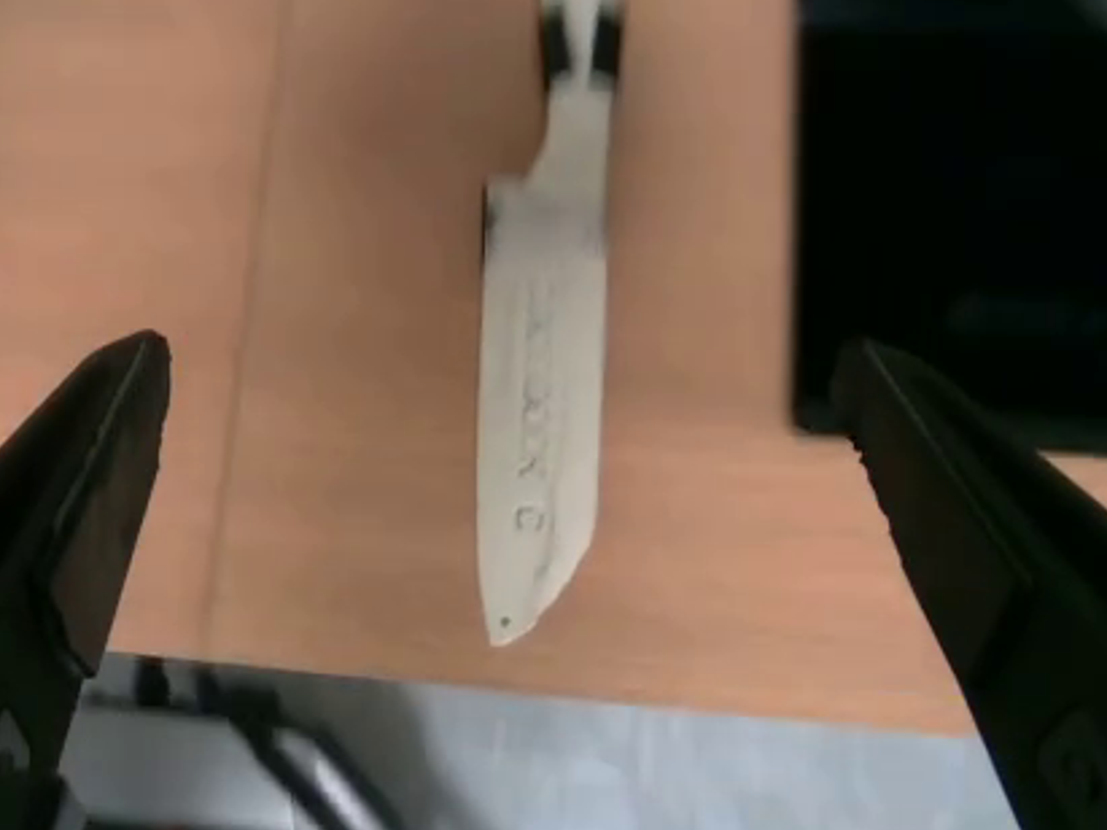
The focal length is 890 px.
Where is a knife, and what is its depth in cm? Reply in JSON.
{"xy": [545, 246], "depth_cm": 32.3}
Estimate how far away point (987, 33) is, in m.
0.338
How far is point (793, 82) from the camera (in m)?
0.341
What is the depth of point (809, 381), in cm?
31.6
